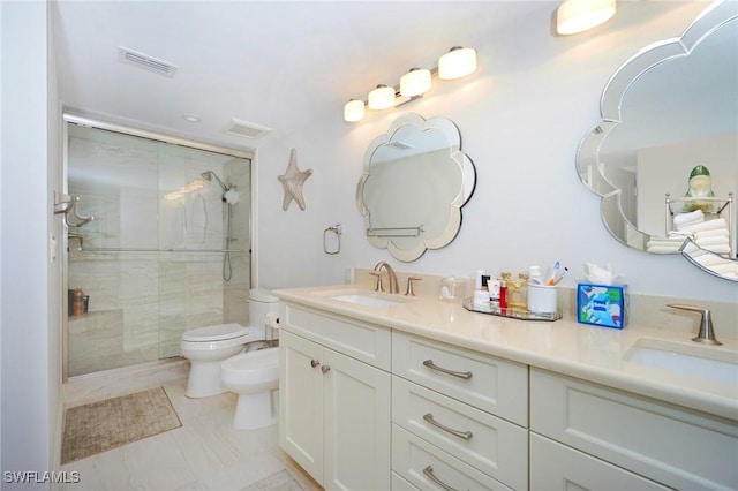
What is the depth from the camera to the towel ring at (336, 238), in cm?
237.1
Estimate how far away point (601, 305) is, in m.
1.065
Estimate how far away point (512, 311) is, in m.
1.182
